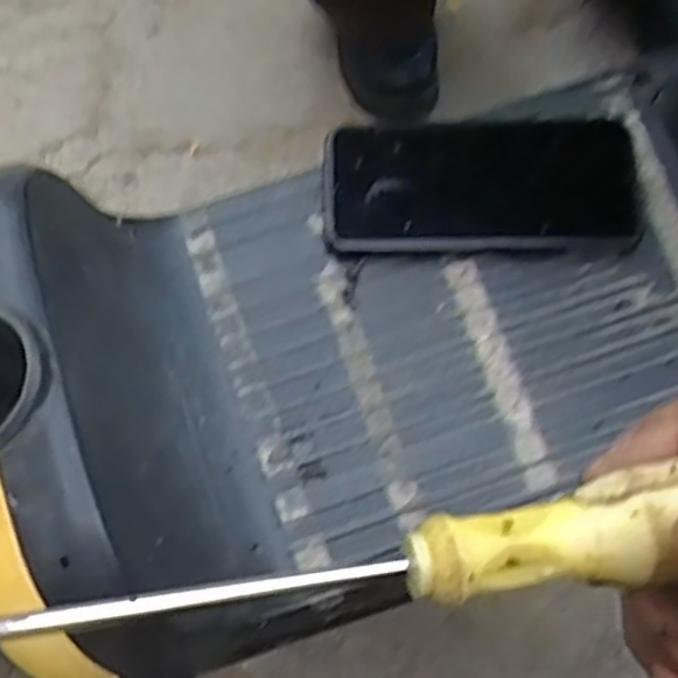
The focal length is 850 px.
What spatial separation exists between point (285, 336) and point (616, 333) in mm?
173

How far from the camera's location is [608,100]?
49.0 cm

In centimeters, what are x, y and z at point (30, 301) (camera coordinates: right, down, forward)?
(-11.9, -1.4, 32.6)

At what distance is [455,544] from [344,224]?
0.278 meters

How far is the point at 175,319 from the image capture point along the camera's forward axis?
1.443 feet

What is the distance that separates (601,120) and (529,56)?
1.545 feet

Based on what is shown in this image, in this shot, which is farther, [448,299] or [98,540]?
[448,299]

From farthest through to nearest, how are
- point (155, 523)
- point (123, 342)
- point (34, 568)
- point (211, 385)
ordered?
1. point (211, 385)
2. point (123, 342)
3. point (155, 523)
4. point (34, 568)

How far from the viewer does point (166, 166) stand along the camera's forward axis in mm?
860

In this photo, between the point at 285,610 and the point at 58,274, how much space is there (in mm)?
186

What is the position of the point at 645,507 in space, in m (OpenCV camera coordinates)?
(0.078, 0.043, 0.218)

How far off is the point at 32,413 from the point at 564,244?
283 millimetres

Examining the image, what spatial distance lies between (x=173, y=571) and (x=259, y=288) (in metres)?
0.172

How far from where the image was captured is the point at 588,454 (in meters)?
0.421

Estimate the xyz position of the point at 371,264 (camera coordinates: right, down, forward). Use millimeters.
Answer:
(17, -39, 454)

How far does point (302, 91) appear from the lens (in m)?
0.898

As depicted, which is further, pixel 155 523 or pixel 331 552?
pixel 331 552

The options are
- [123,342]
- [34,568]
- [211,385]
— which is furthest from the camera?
[211,385]

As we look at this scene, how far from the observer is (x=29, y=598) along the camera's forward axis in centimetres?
30.1

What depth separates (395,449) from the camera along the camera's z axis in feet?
1.397

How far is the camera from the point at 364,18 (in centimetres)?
81.7

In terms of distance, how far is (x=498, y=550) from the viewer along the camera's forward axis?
0.214 m
